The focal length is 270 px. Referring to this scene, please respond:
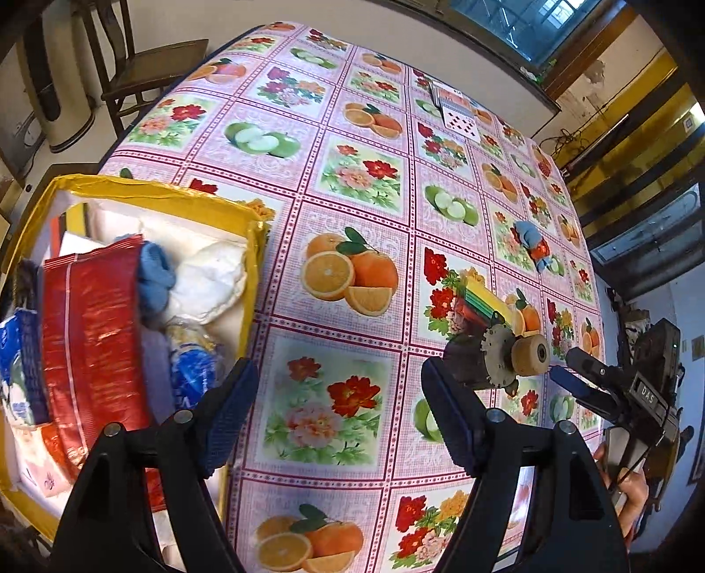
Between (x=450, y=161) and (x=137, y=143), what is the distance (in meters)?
0.422

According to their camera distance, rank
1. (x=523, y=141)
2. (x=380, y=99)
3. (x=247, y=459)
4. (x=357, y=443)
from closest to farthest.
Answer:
1. (x=247, y=459)
2. (x=357, y=443)
3. (x=380, y=99)
4. (x=523, y=141)

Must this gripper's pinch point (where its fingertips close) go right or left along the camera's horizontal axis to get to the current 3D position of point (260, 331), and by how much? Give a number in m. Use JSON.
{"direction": "left", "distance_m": 0.061}

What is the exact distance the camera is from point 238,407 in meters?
0.088

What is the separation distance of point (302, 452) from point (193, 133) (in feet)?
1.070

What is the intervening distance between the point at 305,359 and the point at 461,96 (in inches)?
24.65

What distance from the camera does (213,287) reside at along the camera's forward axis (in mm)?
165

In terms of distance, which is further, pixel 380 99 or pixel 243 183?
pixel 380 99

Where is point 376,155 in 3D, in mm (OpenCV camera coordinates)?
(48, -167, 309)

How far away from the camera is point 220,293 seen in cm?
16.4

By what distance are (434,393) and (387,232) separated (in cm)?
20.2

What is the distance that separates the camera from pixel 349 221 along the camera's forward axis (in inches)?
10.32

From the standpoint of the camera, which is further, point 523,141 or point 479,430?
point 523,141

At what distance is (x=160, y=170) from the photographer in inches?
8.23

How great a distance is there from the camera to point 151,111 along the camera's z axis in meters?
0.227

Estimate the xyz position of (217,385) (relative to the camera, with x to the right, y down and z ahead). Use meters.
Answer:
(-0.074, 0.059, 0.147)

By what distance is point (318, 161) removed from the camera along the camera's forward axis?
0.277 metres

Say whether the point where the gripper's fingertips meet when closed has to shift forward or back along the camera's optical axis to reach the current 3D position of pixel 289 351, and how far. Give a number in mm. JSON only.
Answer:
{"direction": "forward", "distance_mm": 75}

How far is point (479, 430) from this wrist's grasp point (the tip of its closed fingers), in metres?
0.077

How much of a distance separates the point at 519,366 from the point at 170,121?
0.424 metres

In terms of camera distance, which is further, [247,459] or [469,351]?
[469,351]

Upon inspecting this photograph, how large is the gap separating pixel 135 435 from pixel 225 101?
351 mm

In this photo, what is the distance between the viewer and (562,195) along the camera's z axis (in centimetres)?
48.8

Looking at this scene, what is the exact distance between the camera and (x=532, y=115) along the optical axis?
0.946 m

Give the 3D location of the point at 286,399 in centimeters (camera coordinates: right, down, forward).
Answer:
(-4.0, 8.4, 19.1)

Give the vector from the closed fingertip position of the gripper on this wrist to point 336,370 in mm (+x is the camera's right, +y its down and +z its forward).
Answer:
(-2, 30, 81)

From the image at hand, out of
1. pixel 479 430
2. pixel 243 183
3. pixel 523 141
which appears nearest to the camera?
pixel 479 430
